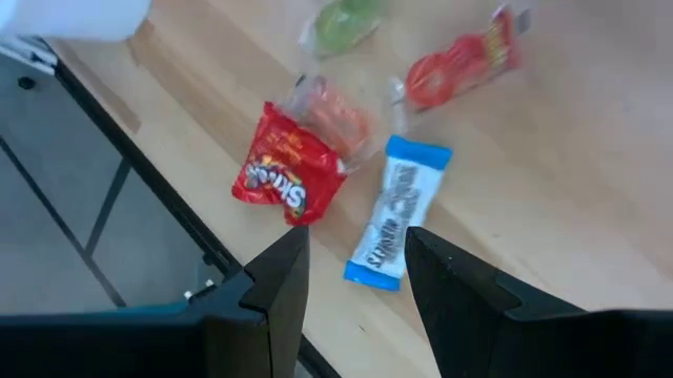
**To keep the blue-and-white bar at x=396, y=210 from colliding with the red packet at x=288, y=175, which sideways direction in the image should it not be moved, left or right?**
Left

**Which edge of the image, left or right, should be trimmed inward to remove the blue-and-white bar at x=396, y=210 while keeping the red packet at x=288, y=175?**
Right

